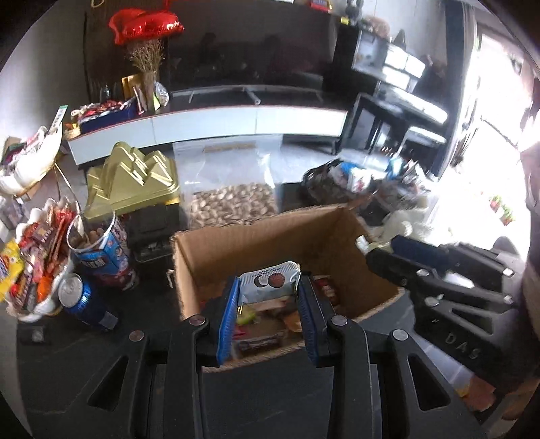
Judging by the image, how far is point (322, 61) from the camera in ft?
3.760

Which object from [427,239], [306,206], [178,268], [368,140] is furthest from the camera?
[368,140]

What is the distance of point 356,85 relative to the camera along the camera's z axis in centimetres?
111.0

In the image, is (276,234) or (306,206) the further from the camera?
(306,206)

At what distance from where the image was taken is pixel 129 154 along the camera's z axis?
286 mm

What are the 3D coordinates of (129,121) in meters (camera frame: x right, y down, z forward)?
(-0.804, -0.627, 0.885)

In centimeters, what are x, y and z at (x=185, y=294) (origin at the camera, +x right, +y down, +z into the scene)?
(-8.6, 6.9, 19.9)

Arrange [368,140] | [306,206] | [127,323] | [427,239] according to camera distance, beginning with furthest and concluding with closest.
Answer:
[368,140] → [306,206] → [427,239] → [127,323]

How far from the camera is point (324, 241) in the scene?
0.335 m

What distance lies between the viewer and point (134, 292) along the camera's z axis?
1.001 feet

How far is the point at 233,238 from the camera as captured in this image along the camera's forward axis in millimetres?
252

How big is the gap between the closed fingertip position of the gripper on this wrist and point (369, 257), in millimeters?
76

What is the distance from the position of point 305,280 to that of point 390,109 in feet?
6.276

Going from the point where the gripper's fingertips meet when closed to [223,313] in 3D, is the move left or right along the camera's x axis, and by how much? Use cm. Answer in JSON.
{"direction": "left", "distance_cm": 1.9}

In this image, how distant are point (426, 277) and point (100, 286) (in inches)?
16.60

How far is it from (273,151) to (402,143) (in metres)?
1.505

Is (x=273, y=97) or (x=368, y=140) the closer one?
(x=273, y=97)

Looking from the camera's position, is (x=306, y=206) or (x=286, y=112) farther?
(x=286, y=112)

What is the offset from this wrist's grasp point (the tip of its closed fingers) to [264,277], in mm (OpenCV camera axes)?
(-2, -7, -10)

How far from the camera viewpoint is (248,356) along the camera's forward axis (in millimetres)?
258

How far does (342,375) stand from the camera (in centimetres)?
4.8

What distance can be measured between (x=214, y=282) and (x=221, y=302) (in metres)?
0.245

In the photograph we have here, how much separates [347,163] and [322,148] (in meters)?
1.232

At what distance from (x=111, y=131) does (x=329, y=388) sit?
1.466m

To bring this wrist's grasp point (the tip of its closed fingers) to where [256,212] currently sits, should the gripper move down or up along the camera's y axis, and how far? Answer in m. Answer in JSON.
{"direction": "up", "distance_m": 0.070}

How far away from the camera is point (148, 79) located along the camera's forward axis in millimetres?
890

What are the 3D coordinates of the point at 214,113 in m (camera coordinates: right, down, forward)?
(-0.309, -0.681, 1.053)
